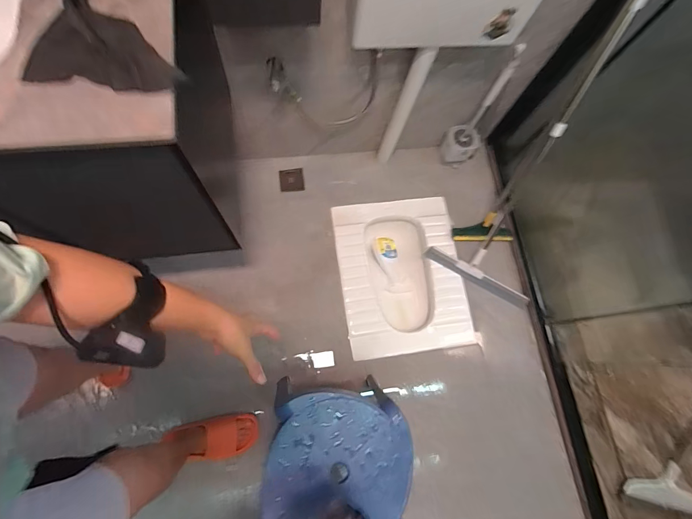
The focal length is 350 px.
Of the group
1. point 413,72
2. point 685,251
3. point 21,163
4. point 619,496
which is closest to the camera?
point 21,163

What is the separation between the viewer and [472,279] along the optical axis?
1.241 meters

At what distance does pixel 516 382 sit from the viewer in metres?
1.186

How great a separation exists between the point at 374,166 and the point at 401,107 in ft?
0.896

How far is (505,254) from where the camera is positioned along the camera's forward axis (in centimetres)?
125.9

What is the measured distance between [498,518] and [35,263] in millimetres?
1286

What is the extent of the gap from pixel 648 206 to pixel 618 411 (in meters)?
0.717

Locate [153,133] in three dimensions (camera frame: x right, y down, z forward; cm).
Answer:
(-22.7, -14.8, 41.3)

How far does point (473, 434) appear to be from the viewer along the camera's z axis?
1.178m

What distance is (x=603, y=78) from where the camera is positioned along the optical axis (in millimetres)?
1107

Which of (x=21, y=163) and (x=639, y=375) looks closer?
(x=21, y=163)

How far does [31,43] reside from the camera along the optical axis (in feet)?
1.398

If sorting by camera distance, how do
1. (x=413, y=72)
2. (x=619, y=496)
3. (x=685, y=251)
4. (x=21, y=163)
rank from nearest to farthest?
(x=21, y=163), (x=413, y=72), (x=619, y=496), (x=685, y=251)

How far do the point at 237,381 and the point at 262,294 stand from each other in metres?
0.320

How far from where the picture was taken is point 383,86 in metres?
1.031

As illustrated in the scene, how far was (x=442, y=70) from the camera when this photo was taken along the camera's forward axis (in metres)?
1.020

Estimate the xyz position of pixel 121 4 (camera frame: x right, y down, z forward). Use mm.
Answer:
(-298, -339, 466)

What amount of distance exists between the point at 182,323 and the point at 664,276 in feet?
5.099

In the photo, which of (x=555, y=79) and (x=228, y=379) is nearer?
(x=555, y=79)

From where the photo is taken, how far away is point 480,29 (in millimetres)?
793

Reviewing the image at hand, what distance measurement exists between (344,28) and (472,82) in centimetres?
44.3

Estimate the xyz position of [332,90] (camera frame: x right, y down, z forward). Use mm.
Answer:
(-42, -509, 1051)

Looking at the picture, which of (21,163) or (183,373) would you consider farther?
(183,373)
